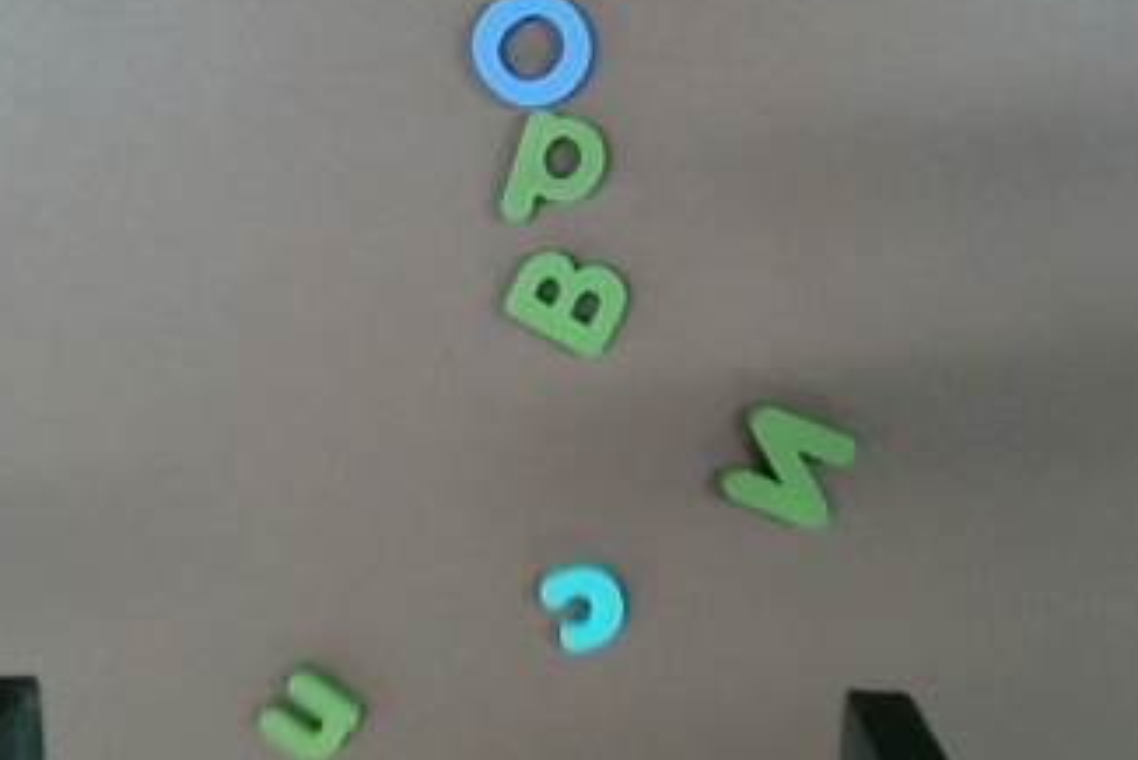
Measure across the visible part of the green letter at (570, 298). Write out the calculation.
Real size ≈ 3.2 cm
Endpoints: (518, 273), (619, 323)
Size in pixels = √((619 − 518)² + (323 − 273)²) = 113 px
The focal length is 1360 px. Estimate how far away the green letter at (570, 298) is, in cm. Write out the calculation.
Depth = focal length × real size ÷ size in pixels = 1360 × 3.2 ÷ 113 = 38.5 cm
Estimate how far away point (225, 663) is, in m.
0.407
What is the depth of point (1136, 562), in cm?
40.9
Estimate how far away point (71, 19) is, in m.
0.383
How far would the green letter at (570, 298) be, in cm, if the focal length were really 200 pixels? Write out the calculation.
Depth = focal length × real size ÷ size in pixels = 200 × 3.2 ÷ 113 = 5.7 cm
